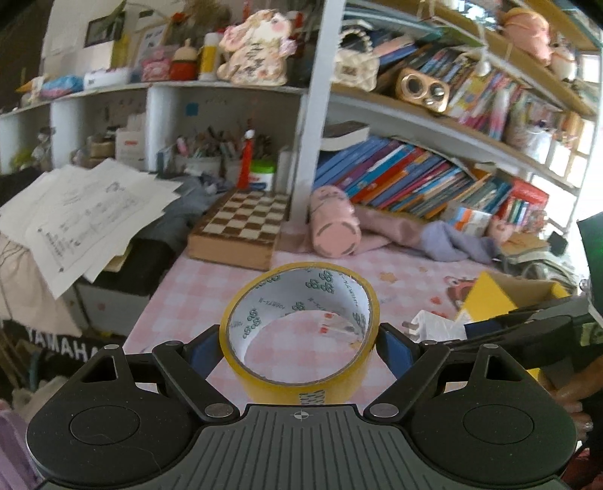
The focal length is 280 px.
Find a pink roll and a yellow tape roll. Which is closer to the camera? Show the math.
Pink roll: pixel (334, 222), depth: about 49.8 cm
Yellow tape roll: pixel (300, 286), depth: about 16.9 cm
Comparison: 16.9 < 49.8
Closer to the camera: yellow tape roll
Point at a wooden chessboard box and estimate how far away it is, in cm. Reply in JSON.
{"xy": [239, 230], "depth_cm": 47.7}
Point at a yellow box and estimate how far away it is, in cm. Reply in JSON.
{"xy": [497, 293], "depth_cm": 31.9}
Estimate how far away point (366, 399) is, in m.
0.29
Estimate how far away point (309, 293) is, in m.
0.17
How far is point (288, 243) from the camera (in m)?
0.55
